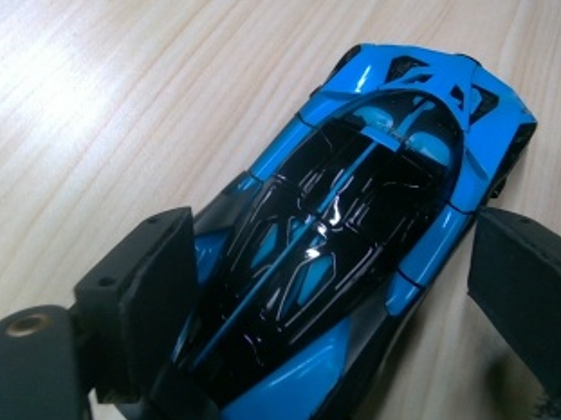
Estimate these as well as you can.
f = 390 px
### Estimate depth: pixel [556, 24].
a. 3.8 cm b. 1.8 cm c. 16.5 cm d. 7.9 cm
c.

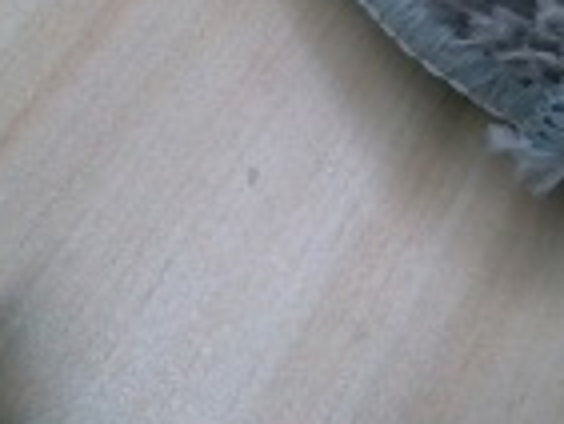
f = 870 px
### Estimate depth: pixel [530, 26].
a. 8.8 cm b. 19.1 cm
a.

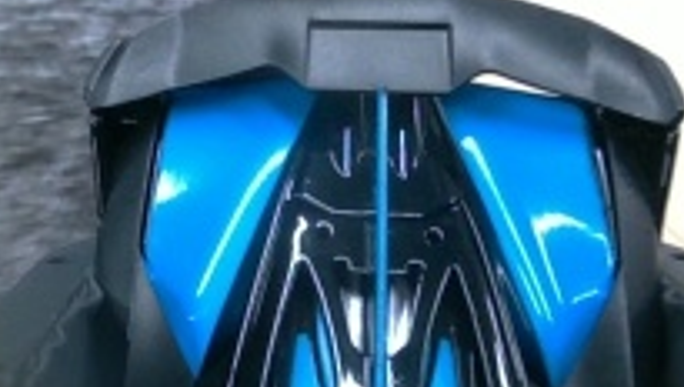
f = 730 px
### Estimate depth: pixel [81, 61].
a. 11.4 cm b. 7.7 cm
a.

